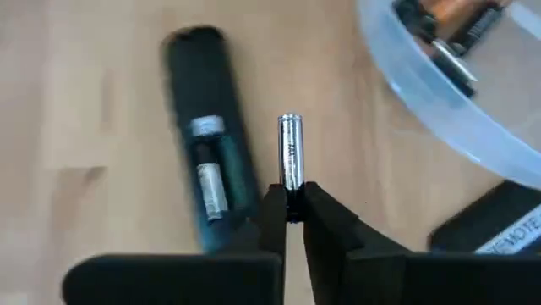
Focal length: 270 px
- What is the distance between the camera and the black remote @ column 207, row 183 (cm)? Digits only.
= 15.4
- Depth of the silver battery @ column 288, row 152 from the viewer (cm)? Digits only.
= 10.6
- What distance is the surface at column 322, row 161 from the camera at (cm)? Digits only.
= 17.5
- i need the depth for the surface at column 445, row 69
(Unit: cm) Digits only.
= 16.0
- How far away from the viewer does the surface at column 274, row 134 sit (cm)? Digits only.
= 17.9
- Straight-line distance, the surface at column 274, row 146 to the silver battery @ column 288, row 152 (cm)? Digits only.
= 7.2
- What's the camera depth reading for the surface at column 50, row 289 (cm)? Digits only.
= 16.6
